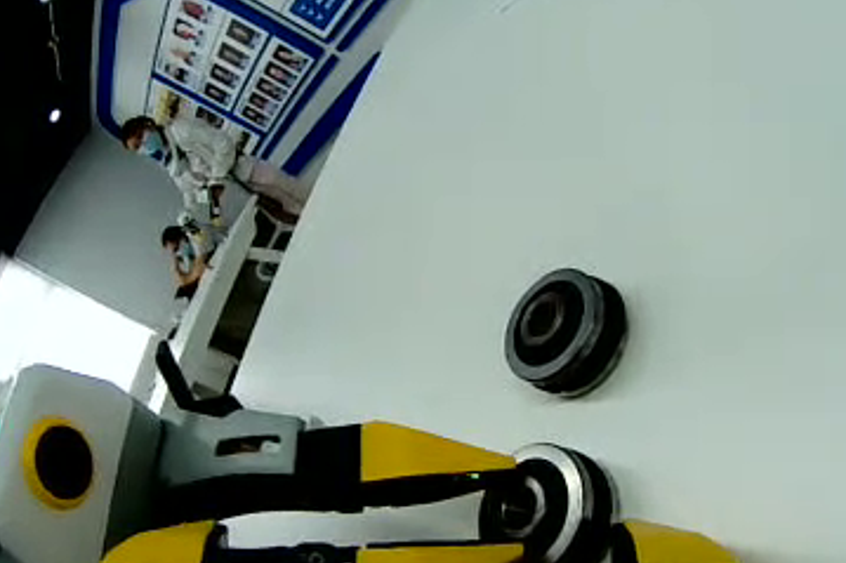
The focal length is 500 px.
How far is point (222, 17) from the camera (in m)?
2.442
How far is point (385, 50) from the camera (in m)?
0.867
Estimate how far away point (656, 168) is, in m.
0.174
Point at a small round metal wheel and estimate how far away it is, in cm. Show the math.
Location: (564, 335)
Edge pixels: (539, 388), (594, 278)
Size in the image = √((594 − 539)² + (388 − 278)²) = 123 px
Physical size ≈ 3.9 cm
Distance = focal length × physical size ÷ size in the image = 500 × 3.9 ÷ 123 = 15.9 cm
